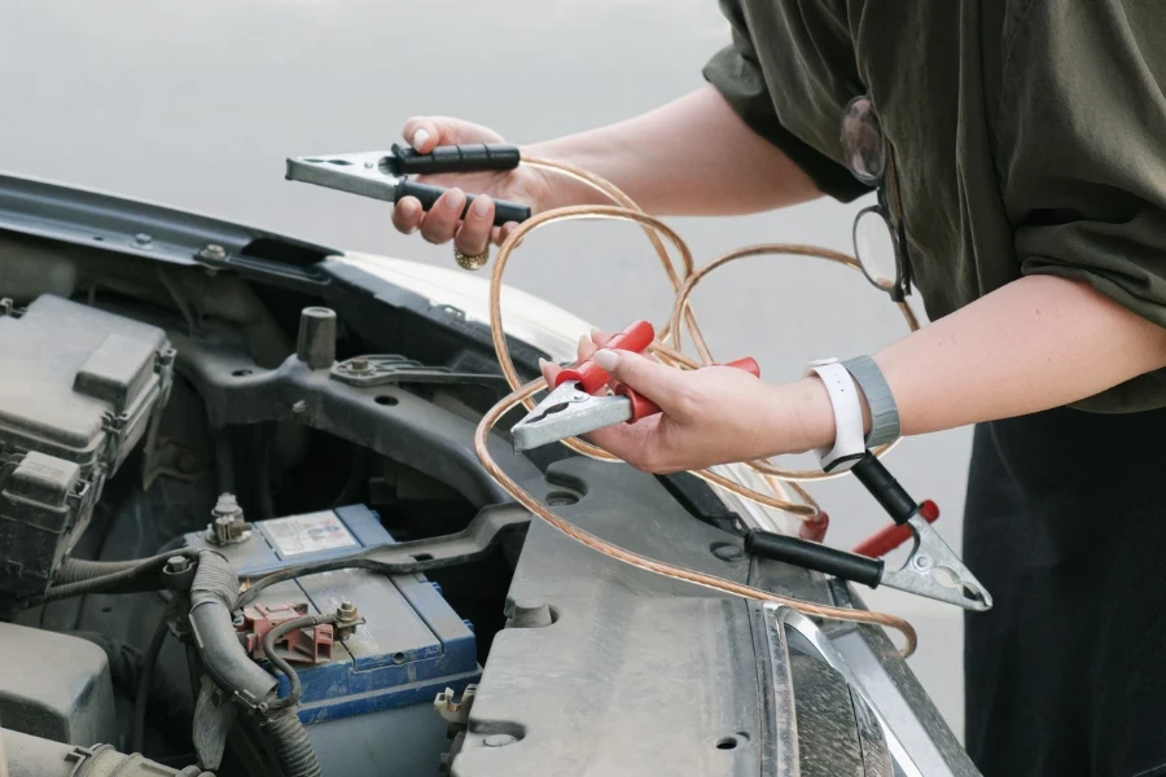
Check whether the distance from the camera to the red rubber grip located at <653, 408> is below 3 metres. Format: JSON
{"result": true}
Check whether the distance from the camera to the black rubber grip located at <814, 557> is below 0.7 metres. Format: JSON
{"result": false}
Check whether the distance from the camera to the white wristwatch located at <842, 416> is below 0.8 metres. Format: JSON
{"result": false}
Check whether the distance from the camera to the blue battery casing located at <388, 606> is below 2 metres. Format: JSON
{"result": true}
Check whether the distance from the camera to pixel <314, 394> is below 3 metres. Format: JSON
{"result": true}
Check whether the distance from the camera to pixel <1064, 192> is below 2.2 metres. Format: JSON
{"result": true}
